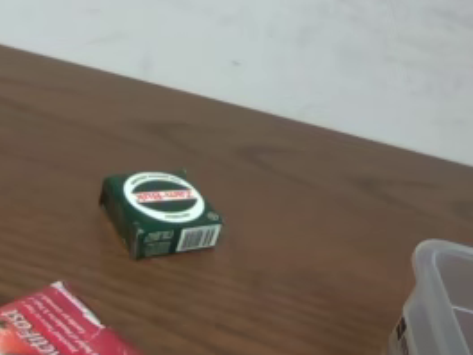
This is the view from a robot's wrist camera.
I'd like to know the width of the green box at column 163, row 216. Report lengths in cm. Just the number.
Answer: 6.9
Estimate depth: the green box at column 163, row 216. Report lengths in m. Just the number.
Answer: 0.376
